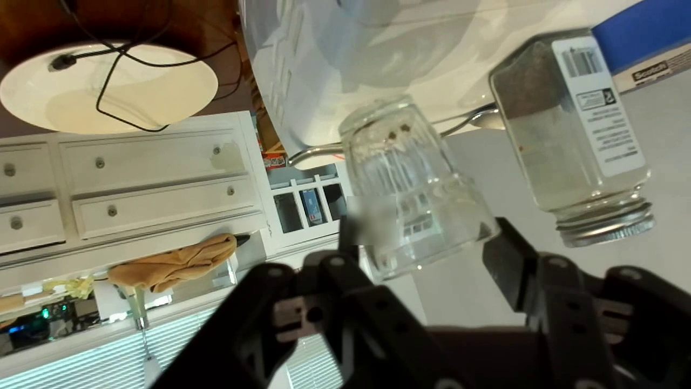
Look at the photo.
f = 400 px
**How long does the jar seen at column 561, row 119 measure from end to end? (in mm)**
105

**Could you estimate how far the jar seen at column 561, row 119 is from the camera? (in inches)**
7.5

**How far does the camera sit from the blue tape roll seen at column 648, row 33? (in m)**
0.192

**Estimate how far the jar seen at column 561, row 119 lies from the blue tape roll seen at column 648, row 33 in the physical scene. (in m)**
0.060

